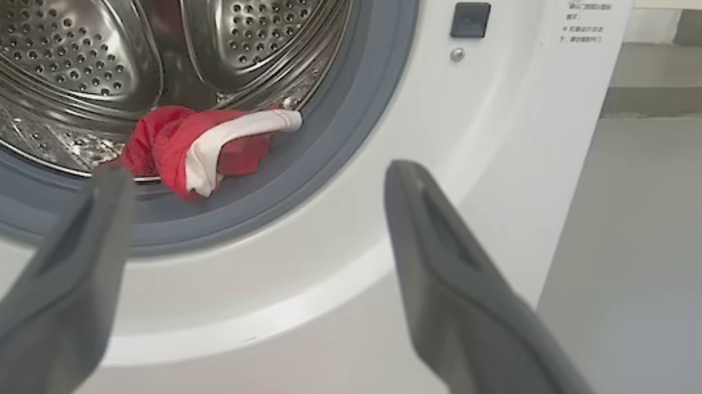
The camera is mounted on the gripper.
> For this image, determine the depth of pixel (235, 163).
about 42.5 cm
> Check if pixel (365, 377) is closer to camera than pixel (239, 164). (yes/no)
no
> Has pixel (343, 181) got more than 110 cm of space between it and the camera? (yes/no)
no
> Compute the depth of pixel (145, 382) in camera coordinates.
about 46.9 cm
> Say the depth of pixel (513, 92).
about 41.8 cm
> Find the real distance, not the image one, between pixel (513, 92) and pixel (343, 181).
about 12.2 cm
